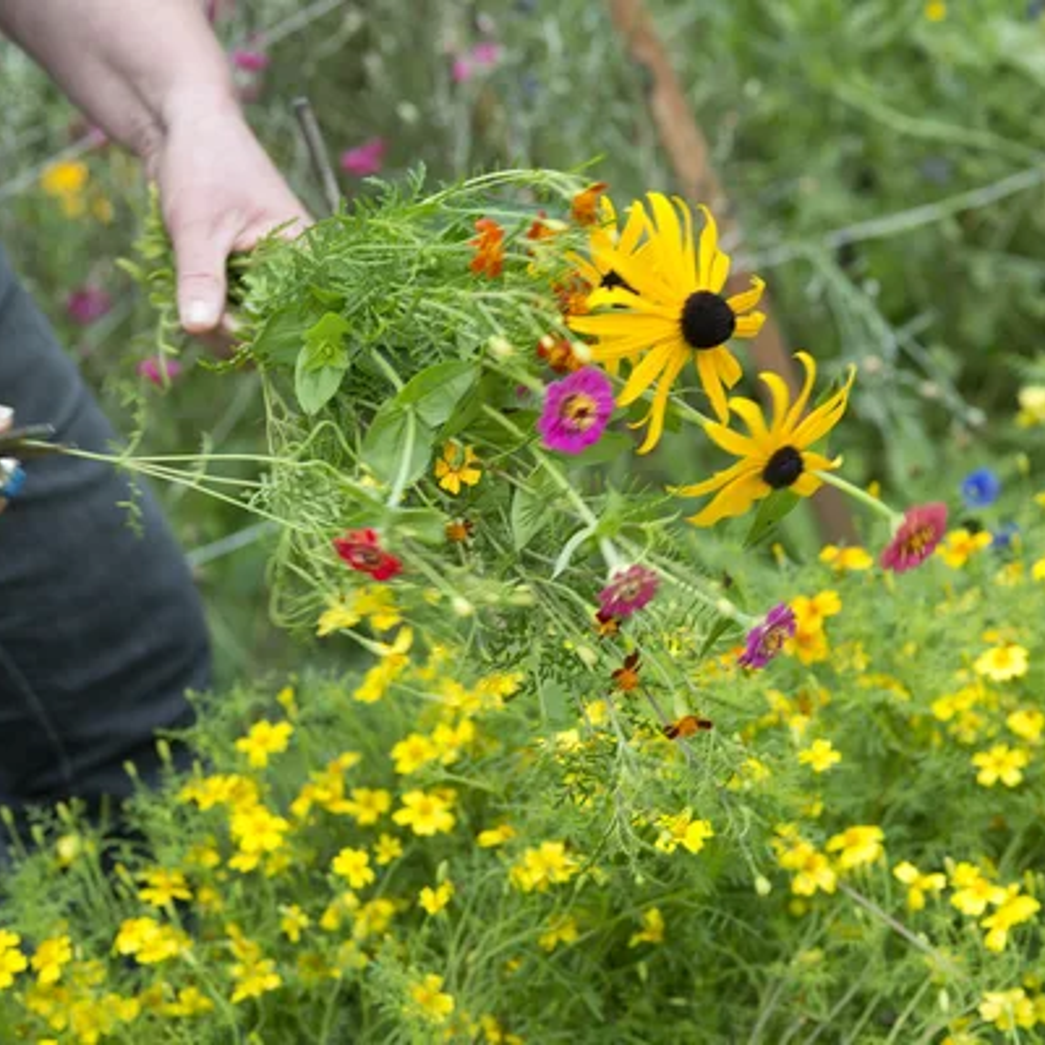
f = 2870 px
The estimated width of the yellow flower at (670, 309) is 10 cm.
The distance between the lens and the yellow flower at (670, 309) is 148 cm.
